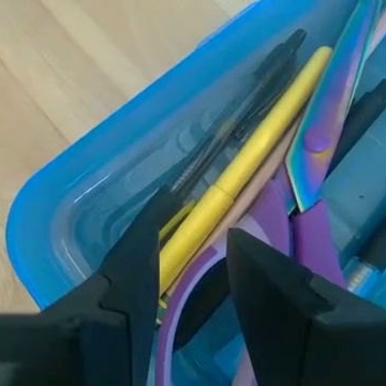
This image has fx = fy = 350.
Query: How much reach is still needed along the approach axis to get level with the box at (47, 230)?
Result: around 3.2 centimetres
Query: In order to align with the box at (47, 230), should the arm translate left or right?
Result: left
